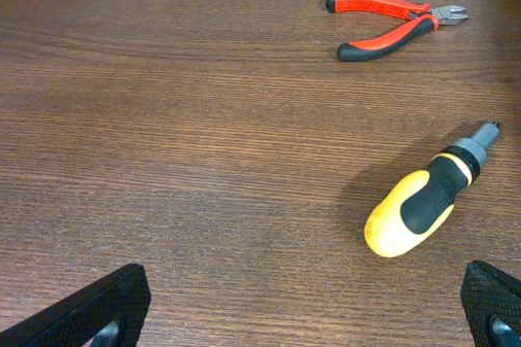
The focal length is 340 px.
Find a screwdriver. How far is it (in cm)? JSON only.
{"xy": [415, 208], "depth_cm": 16.3}
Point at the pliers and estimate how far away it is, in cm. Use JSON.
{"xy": [426, 18], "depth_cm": 25.2}
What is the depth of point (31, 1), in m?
0.297
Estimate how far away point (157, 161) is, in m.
0.215
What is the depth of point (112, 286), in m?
0.079
